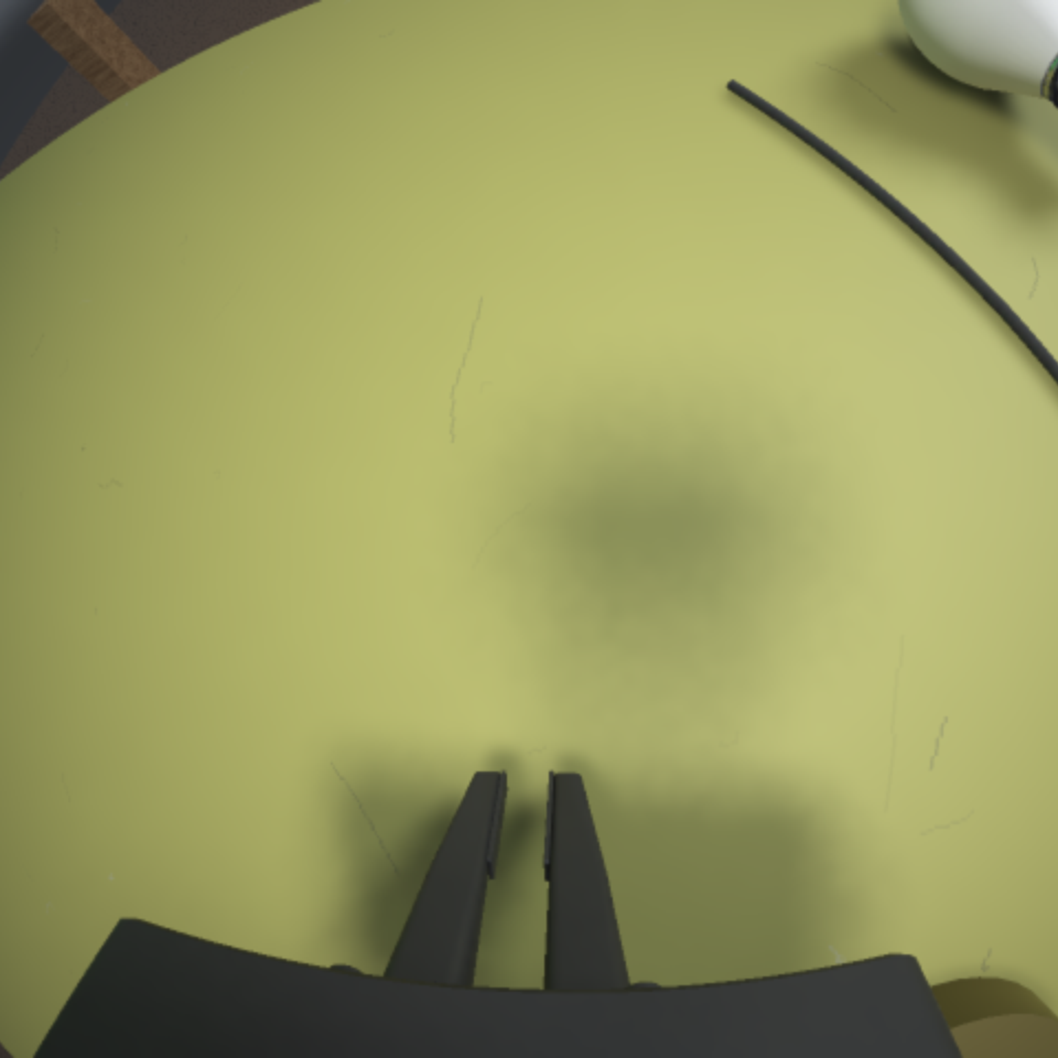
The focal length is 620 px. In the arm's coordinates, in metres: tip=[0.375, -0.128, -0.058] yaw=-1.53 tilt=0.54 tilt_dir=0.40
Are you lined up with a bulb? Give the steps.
Bulb: at (1030, 60)
Where the gripper would land: (543, 770)
Offset right in the picture ≈ 0.143 m
Offset up in the picture ≈ 0.172 m
Picture right, in the arm's axes = (cos(yaw), sin(yaw)) = (cos(-1.53), sin(-1.53)) = (0.041, -0.999)
Picture up, in the arm's axes = (-sin(yaw), cos(yaw)) = (0.999, 0.041)
Move = offset right * picture right + offset up * picture up = 0.143 * (0.041, -0.999) + 0.172 * (0.999, 0.041) = (0.178, -0.136) m
New position = tip + move = (0.375, -0.128) + (0.178, -0.136) = (0.553, -0.264) m
Length of the move = sqrt(0.178^2 + (-0.136)^2) = 0.224 m
Lined up (within 0.02 m)? 0.224 >= 0.02, so no
